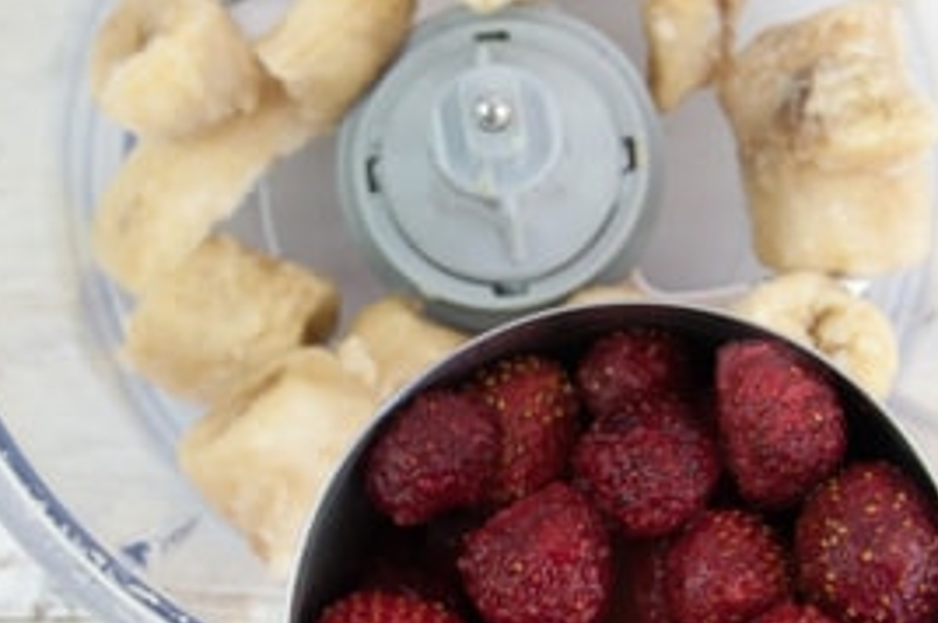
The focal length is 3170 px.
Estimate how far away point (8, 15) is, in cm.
51.9
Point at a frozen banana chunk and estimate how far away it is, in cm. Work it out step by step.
Position in the image: (834, 141)
Edge pixels: (817, 15), (848, 274)
Size in the image = √((848 - 817)² + (274 - 15)²) = 261 px
Physical size ≈ 4.2 cm
Distance = focal length · physical size / size in the image = 3170 · 4.2 / 261 = 51.0 cm
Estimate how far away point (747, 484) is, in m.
0.449
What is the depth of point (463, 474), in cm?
44.5
